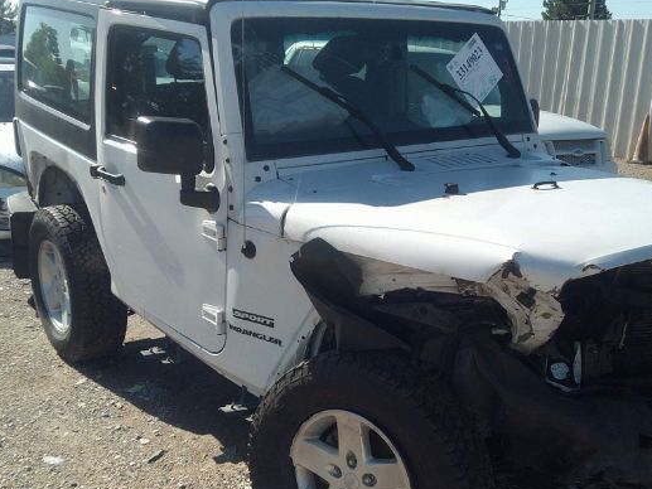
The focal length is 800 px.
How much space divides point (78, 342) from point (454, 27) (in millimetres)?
2746

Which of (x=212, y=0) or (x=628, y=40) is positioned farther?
(x=628, y=40)

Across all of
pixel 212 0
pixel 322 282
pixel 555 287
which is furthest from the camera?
pixel 212 0

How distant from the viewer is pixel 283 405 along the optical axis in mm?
2931

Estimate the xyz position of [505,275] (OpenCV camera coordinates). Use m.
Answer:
(0.53, 0.09, 2.34)

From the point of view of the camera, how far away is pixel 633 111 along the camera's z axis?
13.9 meters

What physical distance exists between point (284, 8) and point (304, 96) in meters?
0.41

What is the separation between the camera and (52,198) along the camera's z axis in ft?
17.1

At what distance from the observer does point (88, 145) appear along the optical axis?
14.4 ft

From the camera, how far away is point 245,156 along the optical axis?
10.8ft

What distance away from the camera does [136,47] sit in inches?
159

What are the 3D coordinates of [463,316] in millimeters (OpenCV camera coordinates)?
(457, 241, 2636)

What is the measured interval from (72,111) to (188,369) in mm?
1641

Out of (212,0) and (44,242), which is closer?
(212,0)

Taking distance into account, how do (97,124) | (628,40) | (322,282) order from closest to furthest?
1. (322,282)
2. (97,124)
3. (628,40)

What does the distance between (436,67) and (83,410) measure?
2.60m

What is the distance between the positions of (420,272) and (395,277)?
106 millimetres

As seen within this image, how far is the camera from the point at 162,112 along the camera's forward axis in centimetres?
388

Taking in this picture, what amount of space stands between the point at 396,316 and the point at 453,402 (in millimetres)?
392

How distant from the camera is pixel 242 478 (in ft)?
11.9

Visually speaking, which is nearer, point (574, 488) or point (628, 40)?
point (574, 488)

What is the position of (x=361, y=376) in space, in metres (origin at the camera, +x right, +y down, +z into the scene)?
(0.12, 0.44, 2.67)

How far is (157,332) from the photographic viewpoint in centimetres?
561
